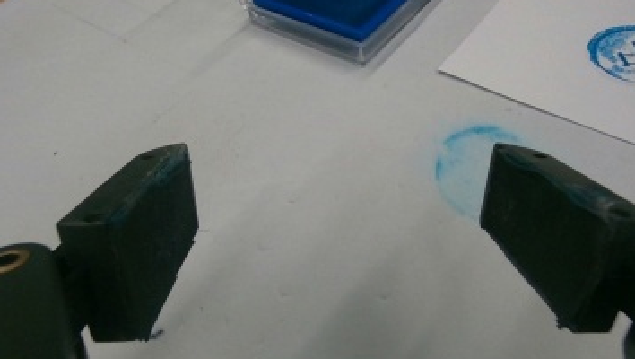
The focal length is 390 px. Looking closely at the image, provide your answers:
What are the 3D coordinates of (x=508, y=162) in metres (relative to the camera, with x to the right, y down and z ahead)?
(0.046, -0.004, 0.093)

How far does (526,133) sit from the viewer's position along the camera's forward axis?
0.168 metres

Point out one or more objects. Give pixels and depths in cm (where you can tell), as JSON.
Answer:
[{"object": "white paper sheet", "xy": [556, 76], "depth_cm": 18.3}, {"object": "smudged blue ink ring", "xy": [463, 162]}]

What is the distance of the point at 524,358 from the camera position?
119mm

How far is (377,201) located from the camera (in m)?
0.160

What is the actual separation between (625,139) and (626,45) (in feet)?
0.199

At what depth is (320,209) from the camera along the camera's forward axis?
162 millimetres

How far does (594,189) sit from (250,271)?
0.115 meters

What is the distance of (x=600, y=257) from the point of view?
0.068 metres

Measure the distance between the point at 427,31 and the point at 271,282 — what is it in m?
0.161

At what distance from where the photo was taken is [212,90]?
8.53 inches

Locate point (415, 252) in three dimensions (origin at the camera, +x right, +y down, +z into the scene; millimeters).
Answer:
(37, 27, 145)

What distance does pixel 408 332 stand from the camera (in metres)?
0.129

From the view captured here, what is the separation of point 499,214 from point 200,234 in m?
0.118

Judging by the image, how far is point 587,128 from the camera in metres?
0.164

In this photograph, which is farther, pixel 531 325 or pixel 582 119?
pixel 582 119

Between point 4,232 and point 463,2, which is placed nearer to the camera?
point 4,232

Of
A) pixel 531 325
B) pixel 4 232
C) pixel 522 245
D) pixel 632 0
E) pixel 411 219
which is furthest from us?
pixel 632 0
